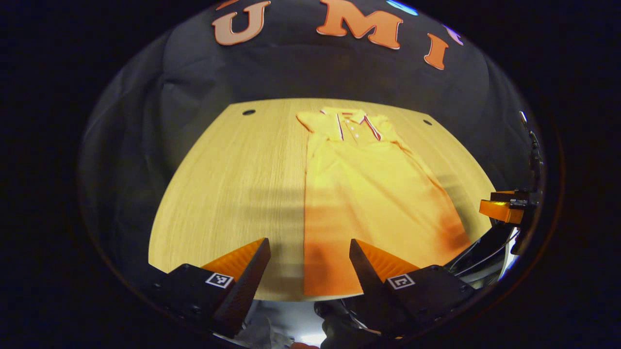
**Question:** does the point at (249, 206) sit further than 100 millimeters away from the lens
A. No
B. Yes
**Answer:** B

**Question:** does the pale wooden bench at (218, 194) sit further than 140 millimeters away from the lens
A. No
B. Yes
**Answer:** B

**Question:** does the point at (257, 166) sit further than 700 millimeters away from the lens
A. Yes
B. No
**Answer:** B

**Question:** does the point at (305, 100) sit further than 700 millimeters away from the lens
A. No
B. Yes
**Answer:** A

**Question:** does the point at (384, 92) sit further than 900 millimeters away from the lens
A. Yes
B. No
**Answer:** B

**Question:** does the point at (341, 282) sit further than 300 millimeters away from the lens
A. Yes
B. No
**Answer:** B

